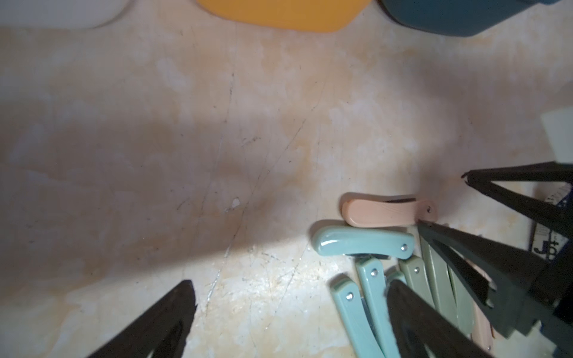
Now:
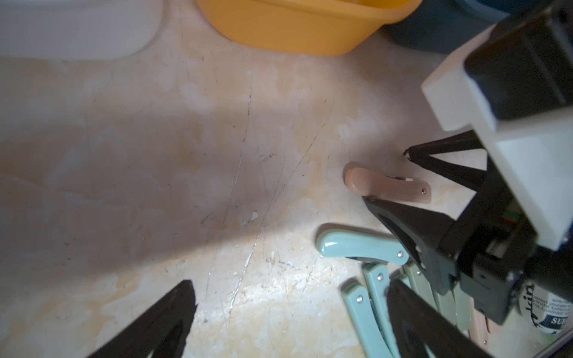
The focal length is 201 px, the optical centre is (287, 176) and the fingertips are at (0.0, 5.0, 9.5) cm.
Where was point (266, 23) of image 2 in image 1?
out of view
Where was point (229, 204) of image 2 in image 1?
[207, 189]
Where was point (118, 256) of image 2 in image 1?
[85, 240]
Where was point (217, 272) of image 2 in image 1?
[194, 262]
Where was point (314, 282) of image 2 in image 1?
[300, 276]
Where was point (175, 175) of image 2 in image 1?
[148, 157]
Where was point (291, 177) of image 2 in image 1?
[277, 163]
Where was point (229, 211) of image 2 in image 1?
[207, 196]
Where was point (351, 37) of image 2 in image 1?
[345, 12]
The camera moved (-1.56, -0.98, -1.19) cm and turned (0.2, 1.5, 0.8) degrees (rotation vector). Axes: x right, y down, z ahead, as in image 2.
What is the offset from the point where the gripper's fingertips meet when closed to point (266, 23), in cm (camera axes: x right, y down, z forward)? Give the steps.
Match in image 1: out of view, so can't triangulate
Depth ≈ 12.4 cm
Right of the camera ≈ -1.3 cm
Down from the camera ≈ -8.9 cm
From the fingertips = (right, down, depth) - fingertips = (-1.3, -8.9, 12.4) - (0.0, 5.0, 9.5) = (-1.3, -13.9, 2.9) cm
Between the fingers? no
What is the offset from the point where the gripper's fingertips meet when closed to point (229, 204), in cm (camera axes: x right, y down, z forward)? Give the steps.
Match in image 1: (207, 189)
Lens distortion: small
Corrected for the turn = (207, 189) rotated by (-0.2, -1.5, -0.8) degrees = (201, 191)
Parallax in x = 201 - 229 = -28 px
Pixels from centre = 201 - 287 = -86 px
Depth = (focal length · move right - pixels from centre · move ahead) / parallax = (201 · (-1.56) - (-86) · (-1.19)) / (-28) = (-313.56 - 102.34) / (-28) = -415.9 / (-28) = 14.9 cm
Right of the camera ≈ -4.4 cm
Down from the camera ≈ 1.9 cm
From the fingertips = (right, down, depth) - fingertips = (-4.4, 1.9, 14.9) - (0.0, 5.0, 9.5) = (-4.4, -3.1, 5.4) cm
Between the fingers? no
